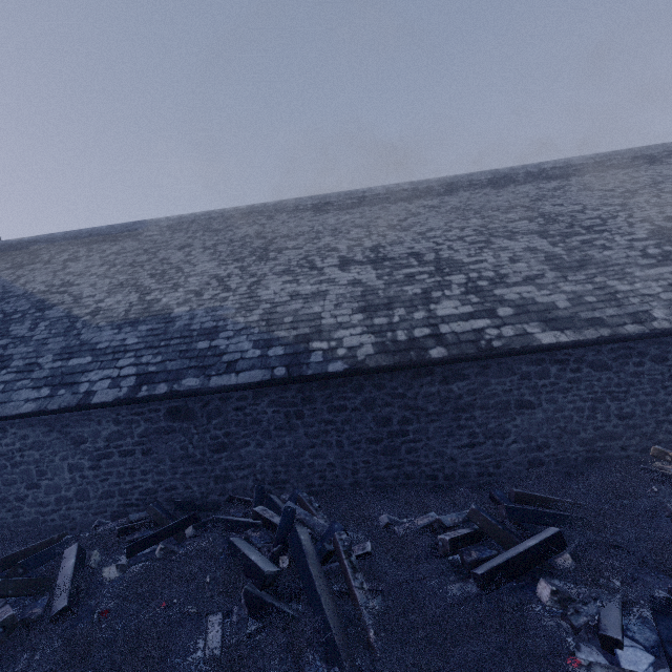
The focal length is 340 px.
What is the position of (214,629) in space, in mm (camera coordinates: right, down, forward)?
(-1423, 3443, 3941)

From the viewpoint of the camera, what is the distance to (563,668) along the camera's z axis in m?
3.26

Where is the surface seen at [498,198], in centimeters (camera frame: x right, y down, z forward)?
(566, -478, 1172)

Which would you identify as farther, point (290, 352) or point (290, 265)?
point (290, 265)

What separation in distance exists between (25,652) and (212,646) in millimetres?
2330

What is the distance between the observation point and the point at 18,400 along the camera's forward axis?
7.16 m

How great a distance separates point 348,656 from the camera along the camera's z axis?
3.44 metres

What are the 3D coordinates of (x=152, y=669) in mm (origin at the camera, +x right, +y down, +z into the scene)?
(-2050, 3730, 3760)

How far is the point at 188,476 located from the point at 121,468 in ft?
4.73

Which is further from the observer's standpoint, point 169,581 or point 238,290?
point 238,290

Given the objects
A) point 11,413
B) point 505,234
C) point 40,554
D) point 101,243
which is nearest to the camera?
point 40,554

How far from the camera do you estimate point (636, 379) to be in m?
6.64

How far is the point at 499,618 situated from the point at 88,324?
10.3 meters

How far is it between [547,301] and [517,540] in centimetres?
494

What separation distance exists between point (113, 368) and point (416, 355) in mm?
6646

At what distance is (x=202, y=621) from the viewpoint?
415cm

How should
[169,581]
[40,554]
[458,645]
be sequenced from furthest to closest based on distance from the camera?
[40,554] > [169,581] > [458,645]

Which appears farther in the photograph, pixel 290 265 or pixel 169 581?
pixel 290 265

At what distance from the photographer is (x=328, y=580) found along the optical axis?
4672 millimetres

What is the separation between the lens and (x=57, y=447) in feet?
23.3

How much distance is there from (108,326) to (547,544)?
10122 millimetres

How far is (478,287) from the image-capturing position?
8031 millimetres

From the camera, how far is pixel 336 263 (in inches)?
378
